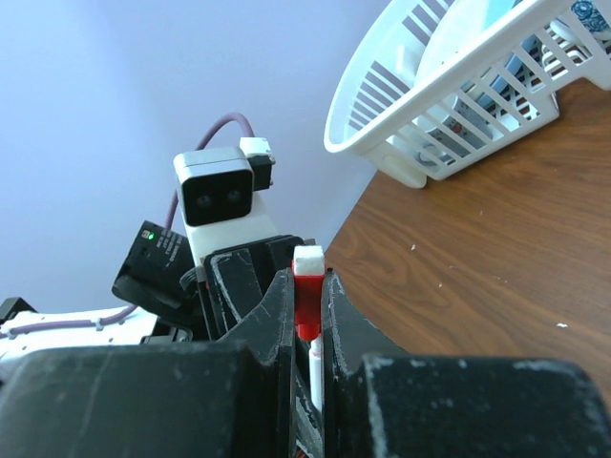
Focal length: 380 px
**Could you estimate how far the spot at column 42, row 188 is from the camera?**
58.9 centimetres

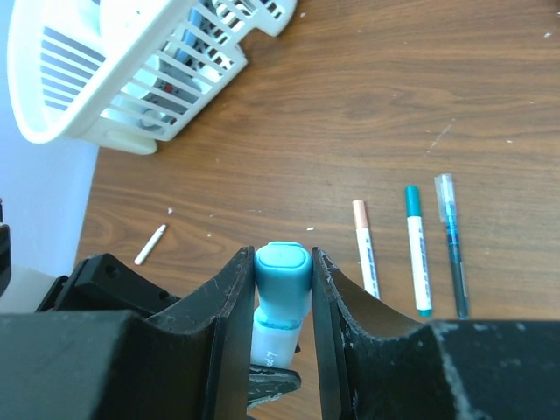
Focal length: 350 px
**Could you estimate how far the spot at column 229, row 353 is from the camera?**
7.3 centimetres

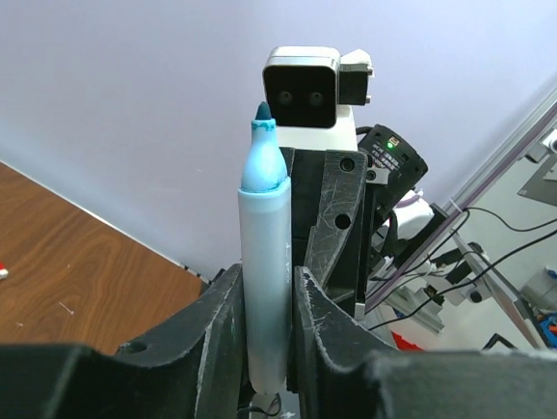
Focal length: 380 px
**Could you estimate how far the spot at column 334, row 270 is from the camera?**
20.4 centimetres

